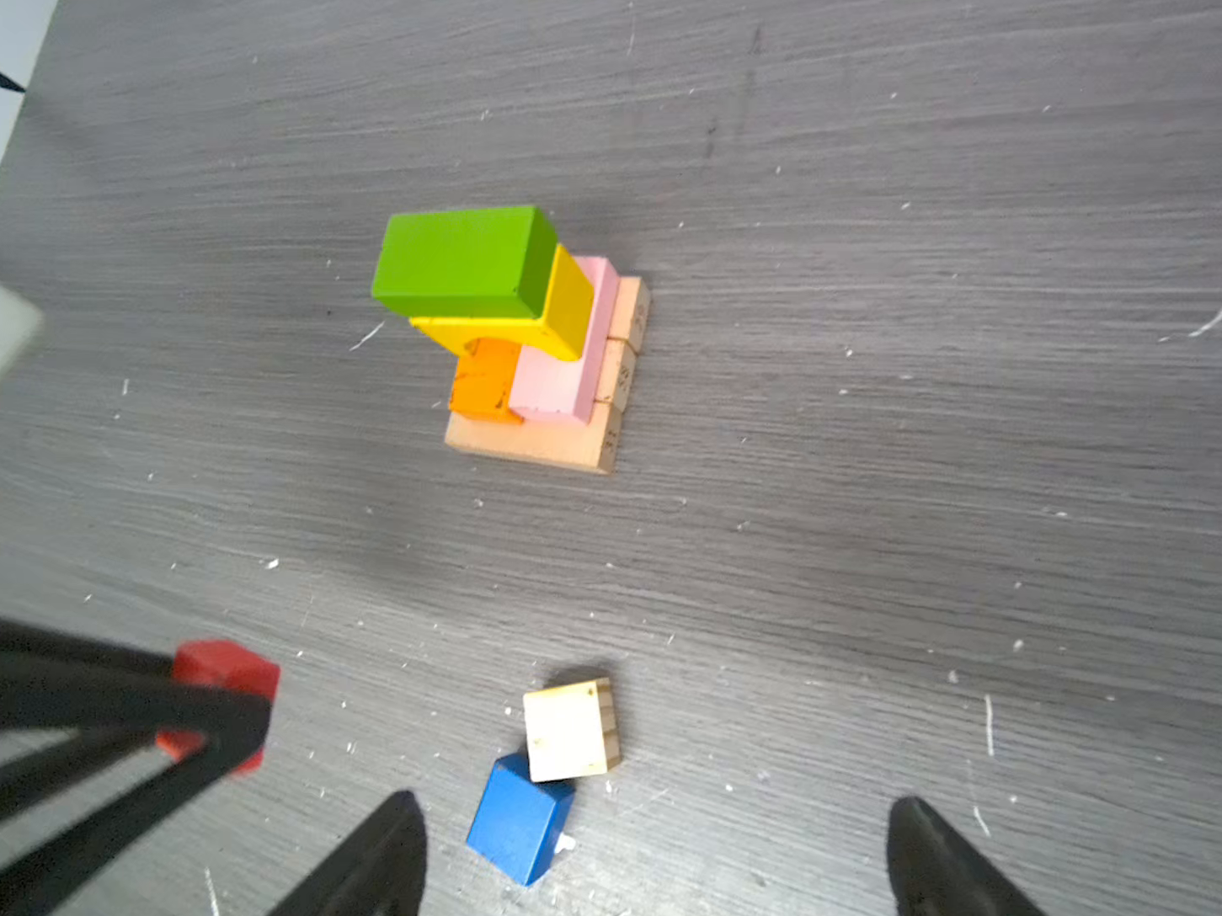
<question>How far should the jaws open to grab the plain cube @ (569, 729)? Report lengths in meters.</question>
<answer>0.034 meters.</answer>
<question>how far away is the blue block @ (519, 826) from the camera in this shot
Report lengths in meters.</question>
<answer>0.202 meters.</answer>
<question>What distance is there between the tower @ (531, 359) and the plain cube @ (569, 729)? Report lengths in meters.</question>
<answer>0.131 meters.</answer>
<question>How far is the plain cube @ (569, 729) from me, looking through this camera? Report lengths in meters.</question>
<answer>0.203 meters.</answer>
